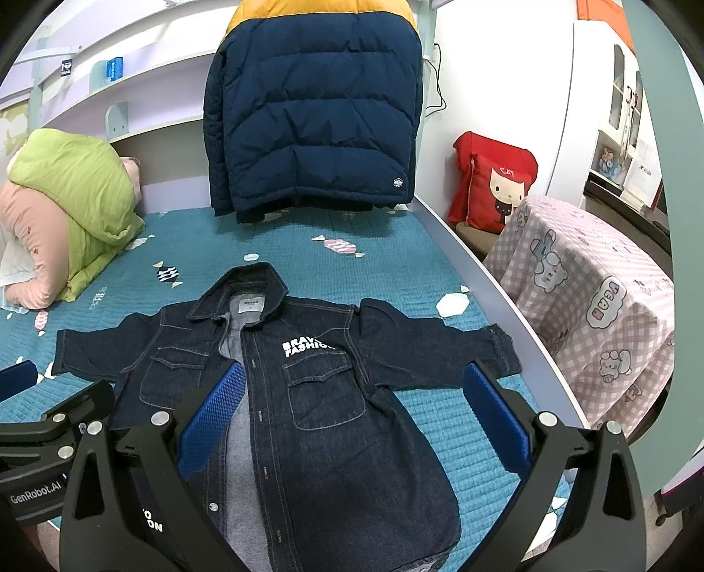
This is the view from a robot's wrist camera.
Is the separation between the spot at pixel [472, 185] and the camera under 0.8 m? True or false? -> false
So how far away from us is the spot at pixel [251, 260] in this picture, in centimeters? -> 72.7
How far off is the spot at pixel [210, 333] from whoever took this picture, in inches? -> 19.4
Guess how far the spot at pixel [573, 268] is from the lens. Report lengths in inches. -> 14.8
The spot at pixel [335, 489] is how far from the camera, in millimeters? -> 297
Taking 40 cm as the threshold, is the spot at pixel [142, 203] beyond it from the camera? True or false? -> true
